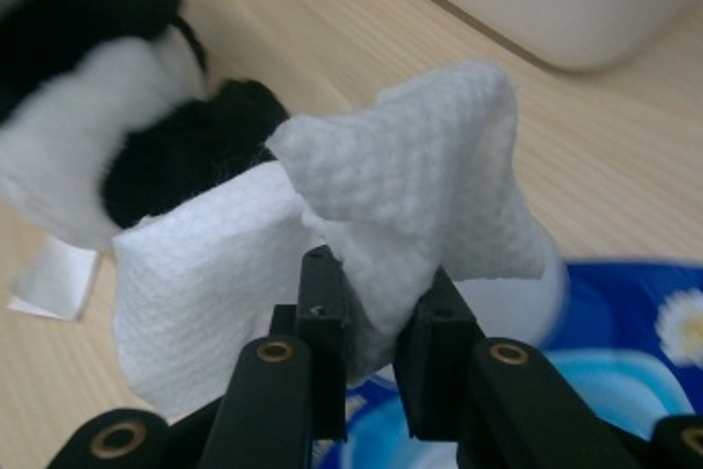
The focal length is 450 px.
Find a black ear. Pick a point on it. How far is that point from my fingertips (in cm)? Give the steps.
Where the fingertips would meet: pixel (355, 272), depth ≈ 11.2 cm
Black ear: pixel (183, 157), depth ≈ 18.5 cm
Forward = object depth − fingertip depth = 18.5 − 11.2 = 7.3 cm
Right of the fingertips ≈ -6.5 cm
Down from the fingertips ≈ -4.4 cm
Total distance = √(forward² + right² + down²) = √(7.3² + (-6.5)² + (-4.4)²) = 10.7 cm
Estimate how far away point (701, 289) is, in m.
0.153
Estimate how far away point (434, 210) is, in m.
0.080
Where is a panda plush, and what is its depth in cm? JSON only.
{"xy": [52, 87], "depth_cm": 15.6}
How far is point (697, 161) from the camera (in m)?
0.208
